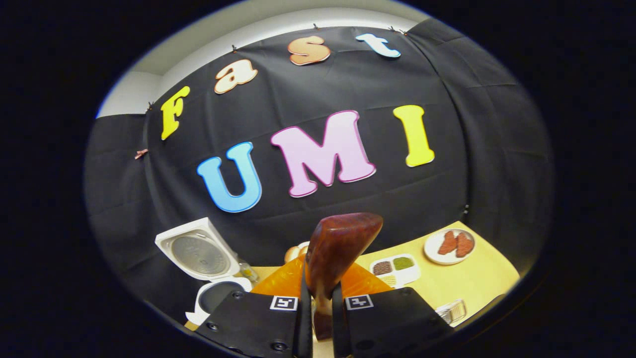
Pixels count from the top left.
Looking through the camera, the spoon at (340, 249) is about 2.5 in away.
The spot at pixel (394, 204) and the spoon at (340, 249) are 26.2 in apart.
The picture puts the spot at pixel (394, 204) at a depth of 25.1 in.
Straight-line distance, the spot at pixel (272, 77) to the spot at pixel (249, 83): 4.5 in.
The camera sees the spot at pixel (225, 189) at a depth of 25.0 in.
